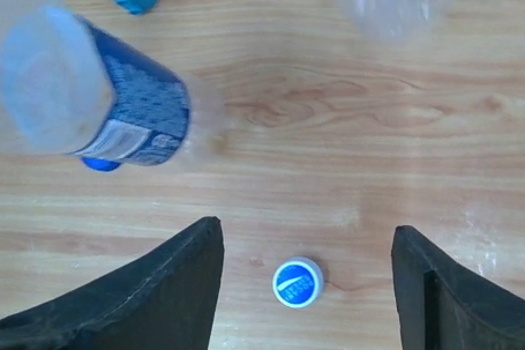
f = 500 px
Operator: With the camera turning leftward, would whatever is at the centre of the current view leave the shot earlier or later than the bottle at 22,80?
Robot: Earlier
Operator: Suppose a sheet of paper hides the photo's left half. Would most of the bottle at 22,80 be hidden?
Robot: Yes
